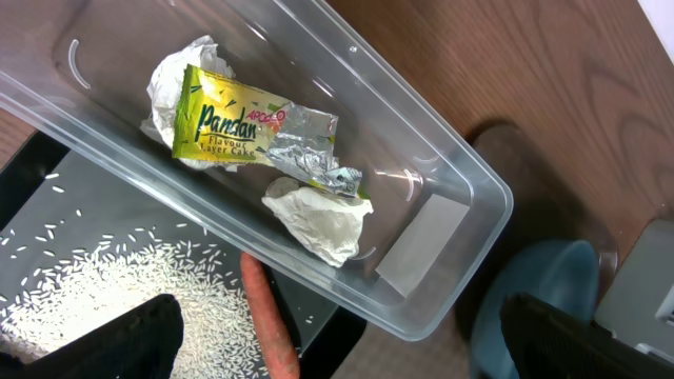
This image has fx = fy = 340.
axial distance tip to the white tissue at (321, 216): 15.6 cm
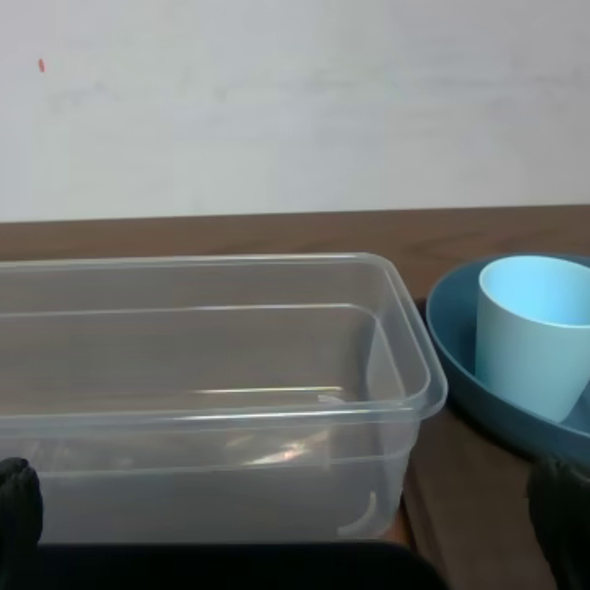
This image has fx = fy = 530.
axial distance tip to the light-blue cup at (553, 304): 21.8 cm
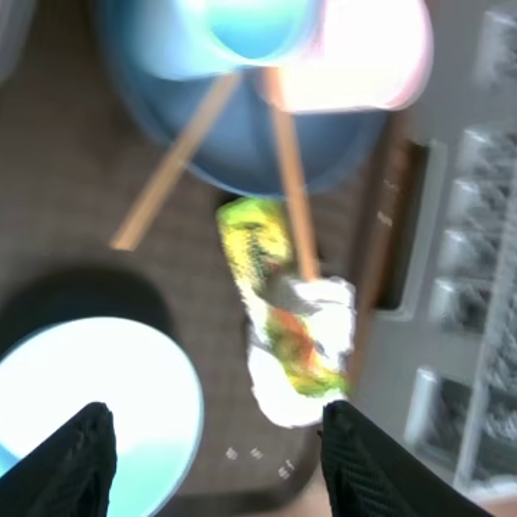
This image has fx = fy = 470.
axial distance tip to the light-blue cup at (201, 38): 15.2 cm
